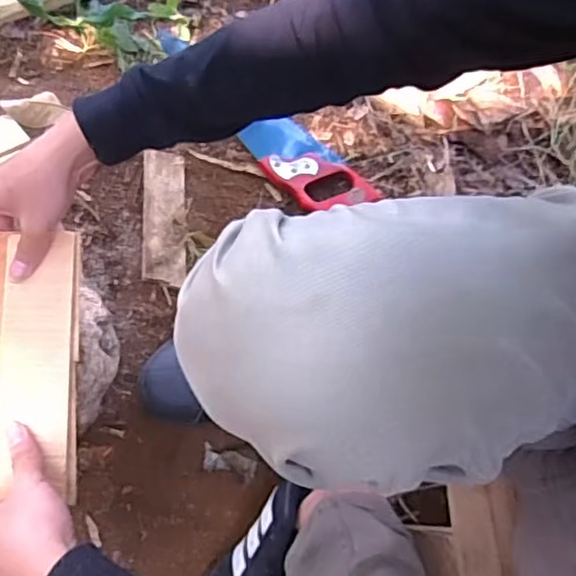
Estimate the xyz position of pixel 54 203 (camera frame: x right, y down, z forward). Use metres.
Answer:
(-0.172, -0.062, 0.423)

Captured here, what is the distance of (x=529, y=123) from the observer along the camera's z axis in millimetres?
941

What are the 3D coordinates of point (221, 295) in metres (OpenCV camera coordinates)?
(-0.029, 0.002, 0.244)

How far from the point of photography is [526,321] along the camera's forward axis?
0.261 metres

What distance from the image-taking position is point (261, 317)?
22.8cm

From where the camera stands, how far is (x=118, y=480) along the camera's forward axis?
2.038 feet

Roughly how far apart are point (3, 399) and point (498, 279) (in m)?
0.366

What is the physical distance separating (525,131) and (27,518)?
0.834m

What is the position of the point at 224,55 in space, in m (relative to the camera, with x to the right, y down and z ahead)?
(-0.045, -0.159, 0.404)

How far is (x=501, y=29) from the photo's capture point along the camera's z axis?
1.208 feet

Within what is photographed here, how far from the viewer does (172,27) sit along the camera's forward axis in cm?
88.7

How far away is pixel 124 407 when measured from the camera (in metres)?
0.631

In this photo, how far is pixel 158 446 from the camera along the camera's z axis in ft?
2.110

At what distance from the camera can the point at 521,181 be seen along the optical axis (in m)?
0.906

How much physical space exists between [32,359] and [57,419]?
0.162 ft
